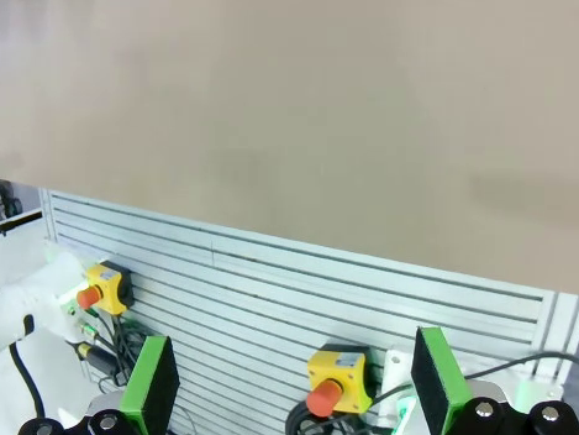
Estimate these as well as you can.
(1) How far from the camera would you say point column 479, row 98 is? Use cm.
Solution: 30.6 centimetres
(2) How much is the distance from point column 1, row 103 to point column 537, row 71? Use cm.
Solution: 79.0 centimetres
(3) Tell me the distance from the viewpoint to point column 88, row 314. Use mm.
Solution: 868 millimetres
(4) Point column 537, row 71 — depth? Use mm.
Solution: 277 millimetres
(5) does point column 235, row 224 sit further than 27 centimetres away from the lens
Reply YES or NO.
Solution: YES
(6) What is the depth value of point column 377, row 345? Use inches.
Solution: 23.0 inches
